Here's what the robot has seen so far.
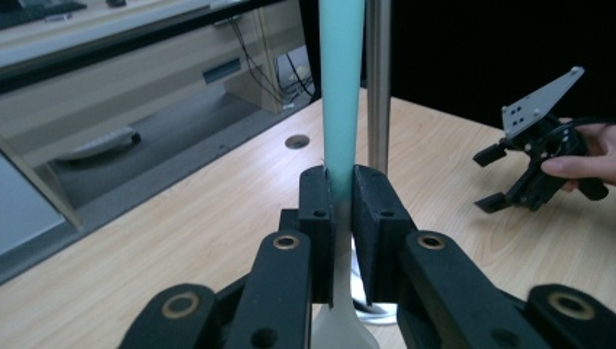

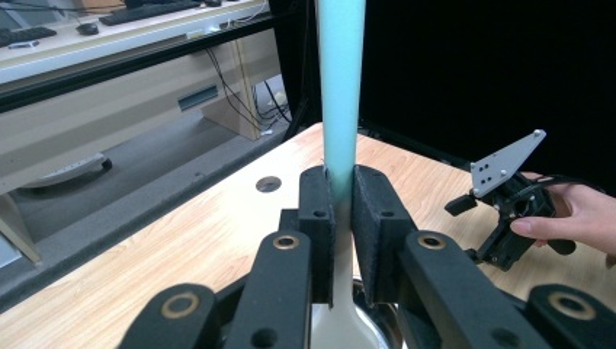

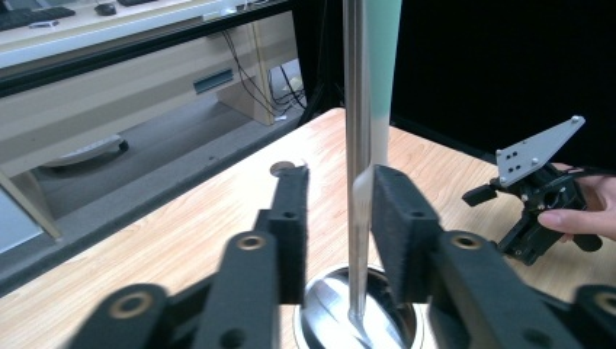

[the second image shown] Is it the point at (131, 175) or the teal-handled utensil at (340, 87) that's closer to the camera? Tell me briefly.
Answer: Going with the teal-handled utensil at (340, 87).
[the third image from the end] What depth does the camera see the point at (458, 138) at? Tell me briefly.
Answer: 565 mm.
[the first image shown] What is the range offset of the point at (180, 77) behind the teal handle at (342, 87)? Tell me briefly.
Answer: By about 1340 mm.
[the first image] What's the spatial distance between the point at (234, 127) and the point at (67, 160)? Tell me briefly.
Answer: It comes to 960 mm.
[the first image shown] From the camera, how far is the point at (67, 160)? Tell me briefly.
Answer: Looks like 1776 mm.
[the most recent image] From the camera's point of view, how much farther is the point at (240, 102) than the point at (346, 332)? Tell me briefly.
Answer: Around 1619 mm, I think.
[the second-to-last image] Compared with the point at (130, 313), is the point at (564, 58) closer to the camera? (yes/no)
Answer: no
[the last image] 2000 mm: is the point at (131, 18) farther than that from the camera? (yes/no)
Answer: no
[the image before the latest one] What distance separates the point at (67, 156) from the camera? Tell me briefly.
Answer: Close to 1227 mm.
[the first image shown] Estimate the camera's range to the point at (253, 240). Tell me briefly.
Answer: The depth is 447 mm.
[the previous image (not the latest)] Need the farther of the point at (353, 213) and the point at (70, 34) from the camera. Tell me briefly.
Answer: Probably the point at (70, 34).
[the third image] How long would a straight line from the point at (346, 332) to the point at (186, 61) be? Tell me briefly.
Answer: About 1368 mm, straight-line.
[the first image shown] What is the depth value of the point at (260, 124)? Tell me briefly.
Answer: 1838 mm, roughly.
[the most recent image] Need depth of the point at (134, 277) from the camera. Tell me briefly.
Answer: That's 434 mm.
